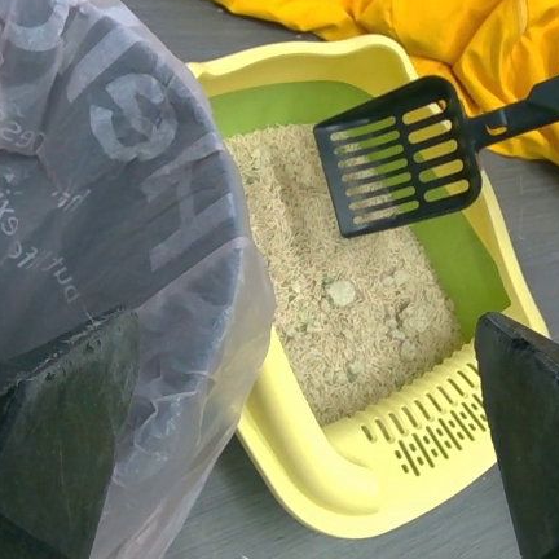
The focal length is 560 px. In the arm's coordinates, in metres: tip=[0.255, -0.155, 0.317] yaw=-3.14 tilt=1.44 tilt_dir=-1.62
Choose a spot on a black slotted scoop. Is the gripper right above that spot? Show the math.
Black slotted scoop: pixel (401, 145)
Spot straight below the gripper: (238, 395)
Error right in the image ≈ 0.129 m
Error up in the image ≈ 0.228 m
Image right, in the arm's axes = (cos(yaw), sin(yaw)) = (cos(-3.14), sin(-3.14)) = (-1.000, -0.002)
Image up, in the arm's axes = (-sin(yaw), cos(yaw)) = (0.002, -1.000)
Move = error right × image right + error up × image up = 0.129 × (-1.000, -0.002) + 0.228 × (0.002, -1.000) = (-0.129, -0.228) m
New position = tip + move = (0.255, -0.155) + (-0.129, -0.228) = (0.126, -0.383) m
Length of the move = √((-0.129)² + (-0.228)²) = 0.262 m
Lined up (within 0.02 m)? 0.262 ≥ 0.02, so no
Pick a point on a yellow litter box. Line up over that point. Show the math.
Yellow litter box: pixel (359, 474)
Spot straight below the gripper: (238, 395)
Error right in the image ≈ 0.109 m
Error up in the image ≈ 0.000 m
Image right, in the arm's axes = (cos(yaw), sin(yaw)) = (cos(-3.14), sin(-3.14)) = (-1.000, -0.002)
Image up, in the arm's axes = (-sin(yaw), cos(yaw)) = (0.002, -1.000)
Move = error right × image right + error up × image up = 0.109 × (-1.000, -0.002) + 0.000 × (0.002, -1.000) = (-0.109, 0.000) m
New position = tip + move = (0.255, -0.155) + (-0.109, 0.000) = (0.146, -0.155) m
Length of the move = √((-0.109)² + 0.000²) = 0.109 m
Lined up to begin with (within 0.02 m)? 0.109 ≥ 0.02, so no
